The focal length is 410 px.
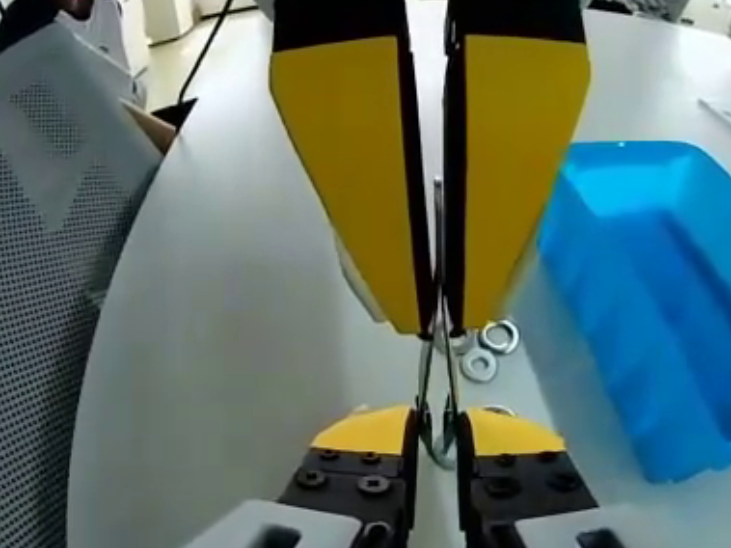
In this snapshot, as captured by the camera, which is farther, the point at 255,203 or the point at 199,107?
the point at 199,107

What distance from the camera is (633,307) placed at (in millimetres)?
123

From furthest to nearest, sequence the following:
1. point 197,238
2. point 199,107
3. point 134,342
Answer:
point 199,107 → point 197,238 → point 134,342

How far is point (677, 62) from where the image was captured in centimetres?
42.0

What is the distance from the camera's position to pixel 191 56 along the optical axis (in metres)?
2.804

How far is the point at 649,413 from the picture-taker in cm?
11.5

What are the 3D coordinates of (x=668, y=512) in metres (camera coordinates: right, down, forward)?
(0.111, 0.101, 0.107)

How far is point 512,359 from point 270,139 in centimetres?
24.3

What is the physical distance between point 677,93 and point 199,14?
4784mm

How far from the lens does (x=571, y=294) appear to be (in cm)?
17.2

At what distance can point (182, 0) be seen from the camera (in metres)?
3.136

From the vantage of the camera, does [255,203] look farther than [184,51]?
No

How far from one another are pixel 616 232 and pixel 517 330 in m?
0.096

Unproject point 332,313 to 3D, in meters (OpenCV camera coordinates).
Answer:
(-0.016, 0.019, 0.193)

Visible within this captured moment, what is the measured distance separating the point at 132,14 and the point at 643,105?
3629 millimetres

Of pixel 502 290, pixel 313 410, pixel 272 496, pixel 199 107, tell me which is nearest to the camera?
pixel 502 290

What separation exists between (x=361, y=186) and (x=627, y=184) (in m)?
0.206

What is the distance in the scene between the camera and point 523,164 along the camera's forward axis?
0.054 metres

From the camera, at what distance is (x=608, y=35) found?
0.487 meters

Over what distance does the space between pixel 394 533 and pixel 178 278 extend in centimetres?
19.5

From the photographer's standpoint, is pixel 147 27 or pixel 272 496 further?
pixel 147 27

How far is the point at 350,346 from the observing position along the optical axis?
0.181 meters

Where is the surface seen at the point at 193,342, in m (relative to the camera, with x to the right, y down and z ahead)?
(-0.086, 0.035, 0.188)
